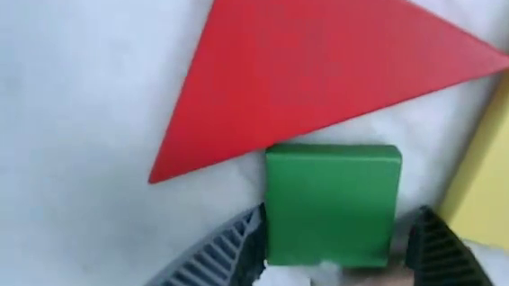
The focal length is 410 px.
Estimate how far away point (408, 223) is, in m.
0.119
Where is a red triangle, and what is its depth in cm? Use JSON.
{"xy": [308, 47], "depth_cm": 9.2}
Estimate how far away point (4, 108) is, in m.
0.106
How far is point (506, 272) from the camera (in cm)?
12.5
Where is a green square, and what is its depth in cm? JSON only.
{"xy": [330, 193], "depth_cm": 10.6}
